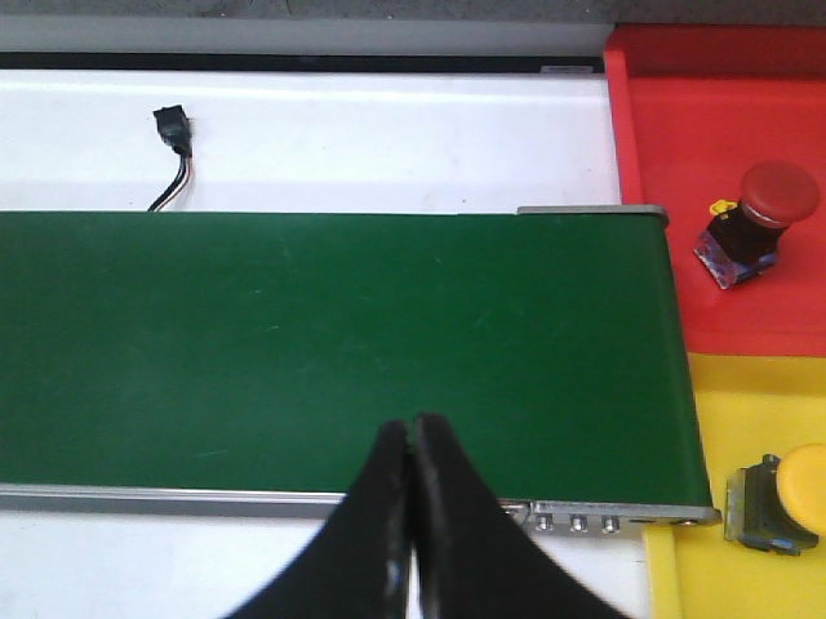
[INFO] the yellow tray at (762,405) distance (gripper tips): 0.31 meters
[INFO] gripper tip distance to the red tray at (710,99): 0.44 meters
[INFO] claw alignment to the yellow button at (802,471): 0.16 meters to the right; 0.09 meters down
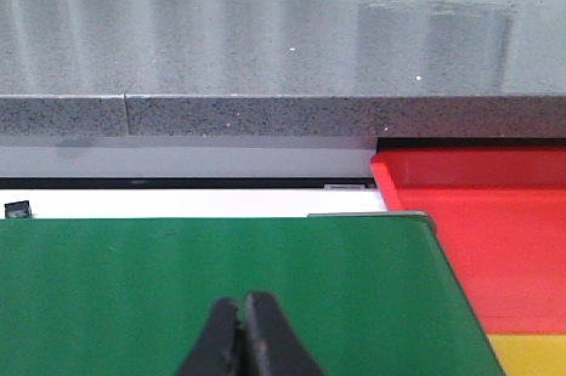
[INFO] the red plastic tray at (532,222) distance (gripper tips): 0.44 meters
